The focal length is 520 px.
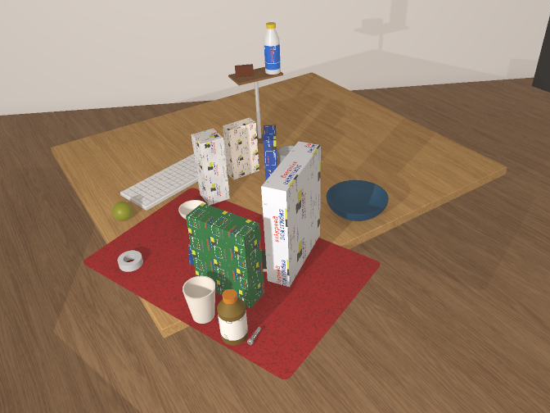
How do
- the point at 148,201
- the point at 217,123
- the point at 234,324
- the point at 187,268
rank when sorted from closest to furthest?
the point at 234,324
the point at 187,268
the point at 148,201
the point at 217,123

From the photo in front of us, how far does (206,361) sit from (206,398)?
153mm

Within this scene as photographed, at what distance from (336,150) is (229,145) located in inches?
15.67

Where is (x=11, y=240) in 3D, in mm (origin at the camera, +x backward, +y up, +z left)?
(-2525, -165, 1280)

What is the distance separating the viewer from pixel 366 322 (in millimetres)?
2009

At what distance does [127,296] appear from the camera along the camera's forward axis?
2.18 metres

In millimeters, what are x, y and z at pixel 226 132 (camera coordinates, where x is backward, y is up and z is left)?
(-1565, 223, 147)

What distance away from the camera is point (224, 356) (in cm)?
190.6

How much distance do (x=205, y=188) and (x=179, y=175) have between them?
18.0cm

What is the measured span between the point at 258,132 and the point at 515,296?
1222mm

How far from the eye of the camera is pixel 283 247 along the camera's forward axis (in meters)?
1.18

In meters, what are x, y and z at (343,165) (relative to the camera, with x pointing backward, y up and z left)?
(-1.686, 0.131, -0.221)

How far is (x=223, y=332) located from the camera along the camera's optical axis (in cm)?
109.2

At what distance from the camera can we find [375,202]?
1.49m

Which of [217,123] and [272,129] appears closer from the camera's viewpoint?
[272,129]

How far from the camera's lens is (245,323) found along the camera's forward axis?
1097 mm

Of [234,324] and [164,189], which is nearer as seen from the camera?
[234,324]

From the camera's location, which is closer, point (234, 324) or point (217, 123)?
point (234, 324)

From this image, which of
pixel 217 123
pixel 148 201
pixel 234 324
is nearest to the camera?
pixel 234 324

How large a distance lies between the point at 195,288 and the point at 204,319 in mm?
73

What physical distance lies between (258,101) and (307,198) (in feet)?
2.13

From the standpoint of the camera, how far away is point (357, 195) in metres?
1.52

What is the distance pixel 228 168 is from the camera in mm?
1648
